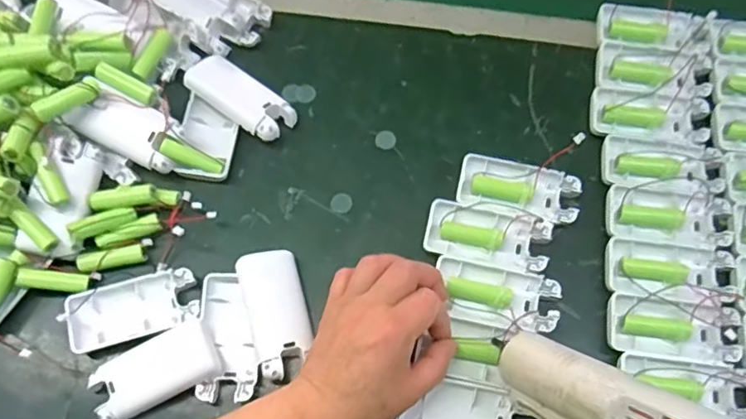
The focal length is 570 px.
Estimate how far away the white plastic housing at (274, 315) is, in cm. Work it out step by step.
Edges: (251, 253), (282, 379)
True span ≈ 9.7 cm
Span in pixels = √((282 − 251)² + (379 − 253)²) = 130 px
Distance = focal length × true span / span in pixels = 570 × 9.7 / 130 = 42.5 cm
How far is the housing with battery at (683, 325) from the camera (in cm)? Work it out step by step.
Edges: (606, 320), (738, 338)
True span ≈ 9.8 cm
Span in pixels = √((738 − 606)² + (338 − 320)²) = 133 px
Distance = focal length × true span / span in pixels = 570 × 9.8 / 133 = 42.0 cm
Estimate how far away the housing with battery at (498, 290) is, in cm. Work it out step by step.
Edges: (435, 267), (561, 293)
True span ≈ 9.7 cm
Span in pixels = √((561 − 435)² + (293 − 267)²) = 129 px
Distance = focal length × true span / span in pixels = 570 × 9.7 / 129 = 42.9 cm
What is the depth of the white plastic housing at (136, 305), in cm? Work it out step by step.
Edges: (57, 319), (195, 279)
True span ≈ 10.8 cm
Span in pixels = √((195 − 57)² + (319 − 279)²) = 144 px
Distance = focal length × true span / span in pixels = 570 × 10.8 / 144 = 42.8 cm
